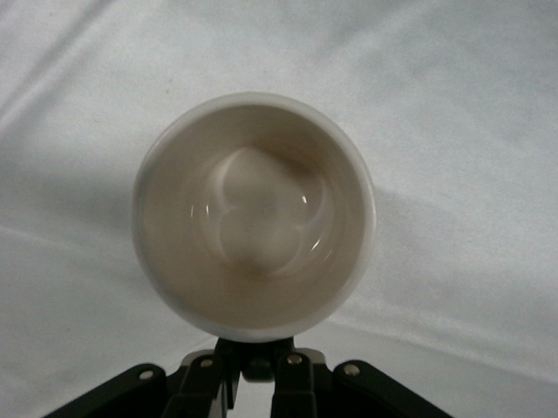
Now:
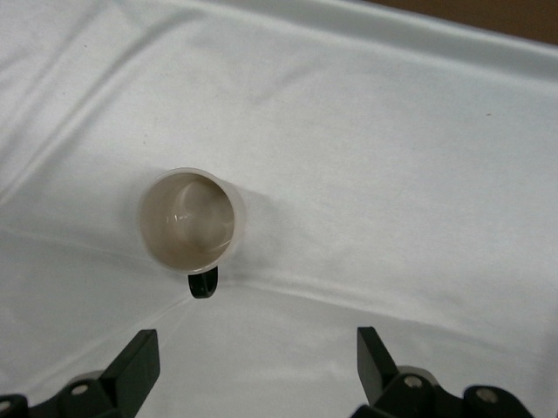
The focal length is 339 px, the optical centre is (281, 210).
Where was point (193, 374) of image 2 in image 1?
out of view
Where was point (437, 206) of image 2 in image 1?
out of view
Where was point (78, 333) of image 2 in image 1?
[57, 375]
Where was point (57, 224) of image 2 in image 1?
[33, 210]
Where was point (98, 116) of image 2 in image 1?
[101, 49]
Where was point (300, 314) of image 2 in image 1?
[397, 368]
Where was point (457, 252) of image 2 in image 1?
out of view
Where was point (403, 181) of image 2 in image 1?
out of view
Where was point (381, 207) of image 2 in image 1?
[538, 204]
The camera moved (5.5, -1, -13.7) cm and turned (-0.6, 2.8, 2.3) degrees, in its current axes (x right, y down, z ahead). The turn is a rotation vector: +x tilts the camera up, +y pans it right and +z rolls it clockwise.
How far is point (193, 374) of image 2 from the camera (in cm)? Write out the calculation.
Same point in image 1: out of view, so can't triangulate
Depth by eye: about 39.1 cm
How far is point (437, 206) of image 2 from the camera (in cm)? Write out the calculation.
Same point in image 1: out of view, so can't triangulate
Depth by eye: about 37.5 cm
